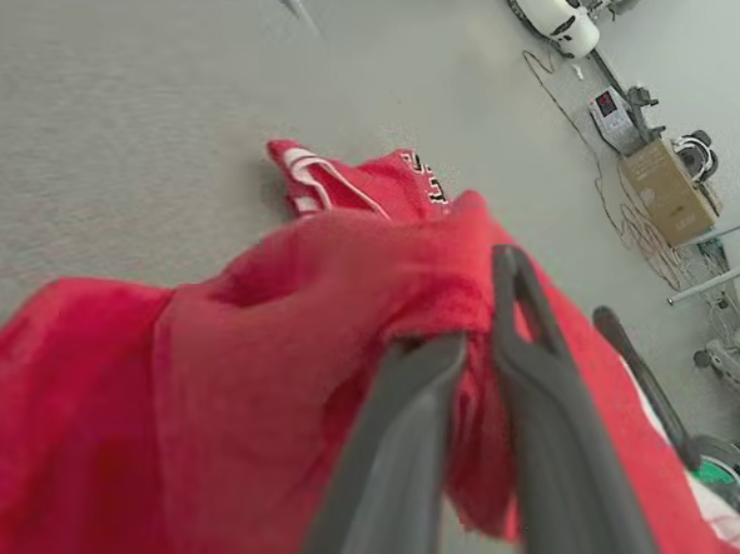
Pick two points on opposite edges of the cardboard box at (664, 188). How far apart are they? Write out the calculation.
Actual span ≈ 46.2 cm
Edge pixels: (639, 150), (697, 235)
Span in the image = √((697 − 639)² + (235 − 150)²) = 103 px
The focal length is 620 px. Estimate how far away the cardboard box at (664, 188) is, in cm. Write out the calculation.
Distance from the camera = focal length × actual span ÷ span in the image = 620 × 46.2 ÷ 103 = 278.1 cm
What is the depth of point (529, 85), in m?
2.468
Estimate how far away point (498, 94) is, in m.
2.194
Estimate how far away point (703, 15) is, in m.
2.933
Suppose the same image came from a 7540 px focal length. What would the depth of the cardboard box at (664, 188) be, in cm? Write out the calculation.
Distance from the camera = focal length × actual span ÷ span in the image = 7540 × 46.2 ÷ 103 = 3382.0 cm
